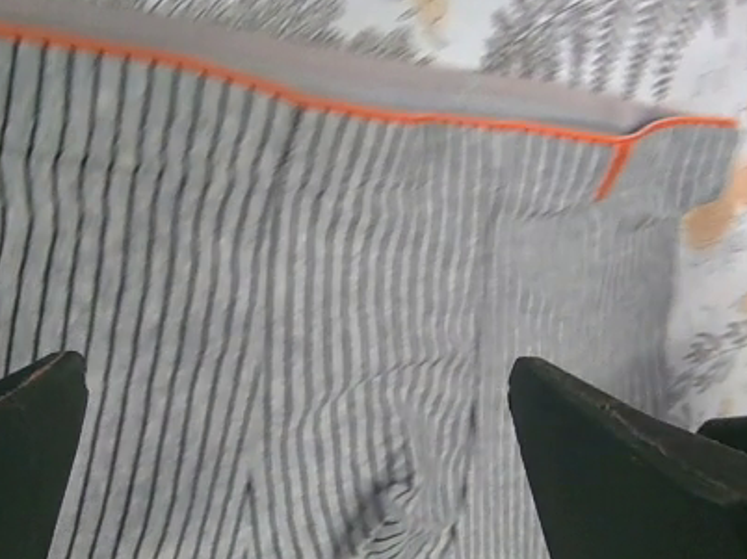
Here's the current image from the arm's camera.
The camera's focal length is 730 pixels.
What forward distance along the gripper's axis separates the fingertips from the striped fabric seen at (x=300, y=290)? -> 5.6 centimetres
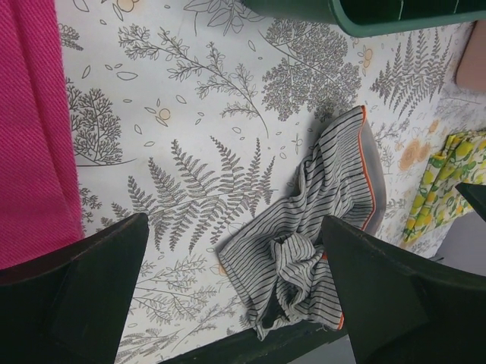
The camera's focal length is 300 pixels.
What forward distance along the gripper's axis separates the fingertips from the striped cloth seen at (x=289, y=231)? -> 7.6 centimetres
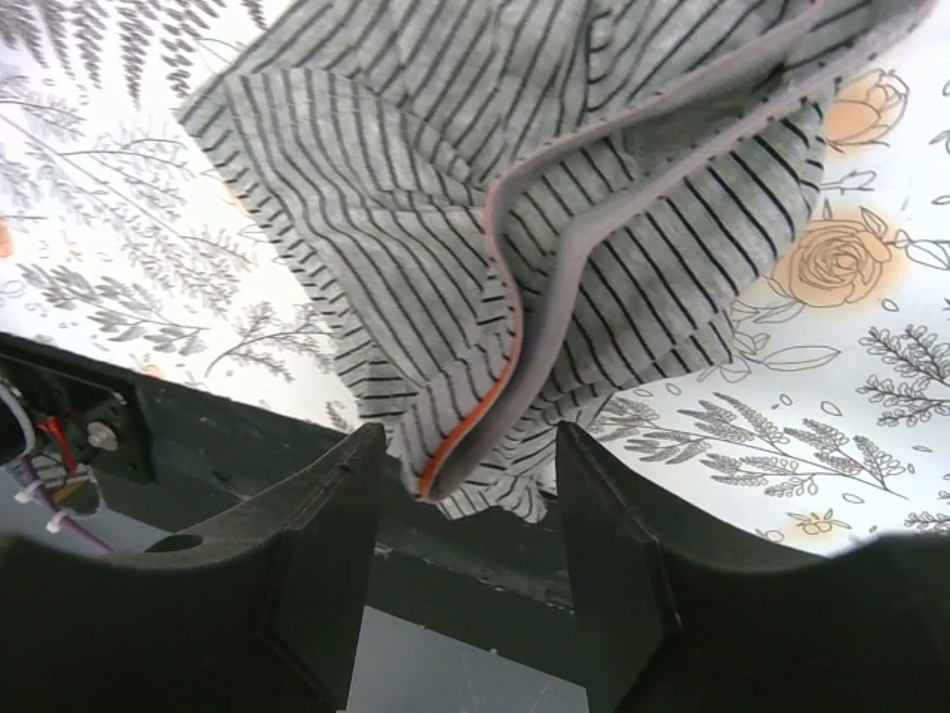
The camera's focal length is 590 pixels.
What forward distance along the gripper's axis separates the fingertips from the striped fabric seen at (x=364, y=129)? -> 6.8 centimetres
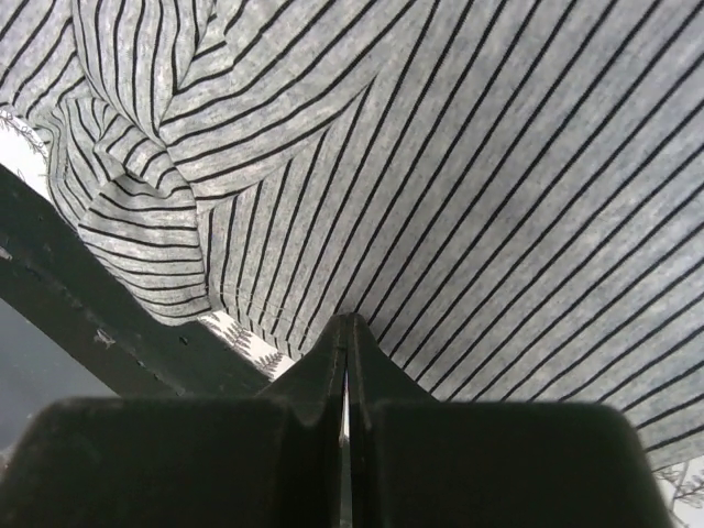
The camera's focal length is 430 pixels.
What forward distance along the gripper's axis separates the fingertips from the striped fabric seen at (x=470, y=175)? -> 1.4 centimetres
